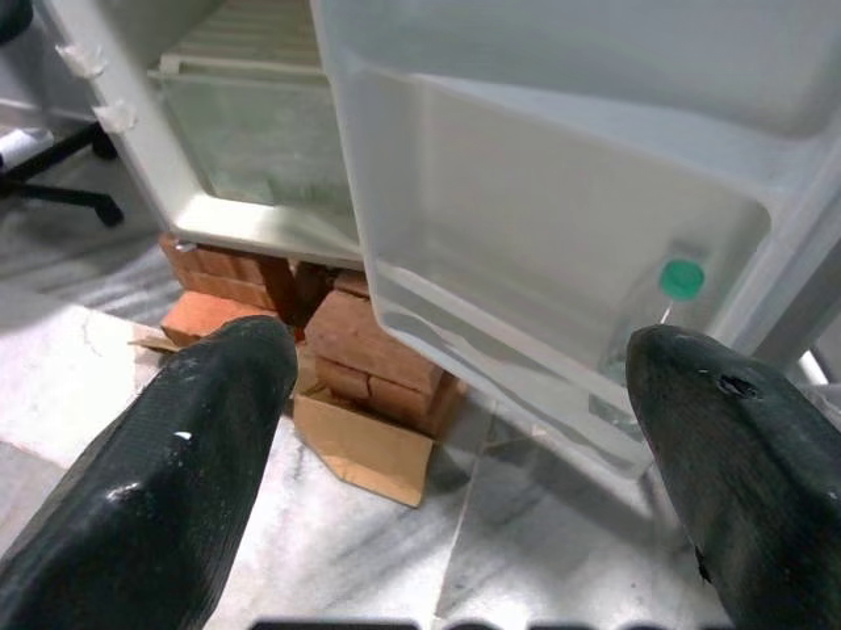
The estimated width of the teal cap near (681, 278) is 1.2 in.
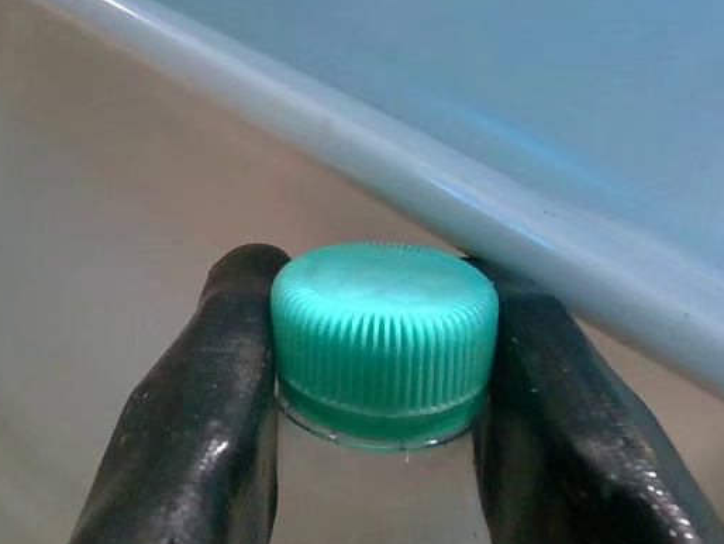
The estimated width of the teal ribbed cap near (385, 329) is 1.0 in.
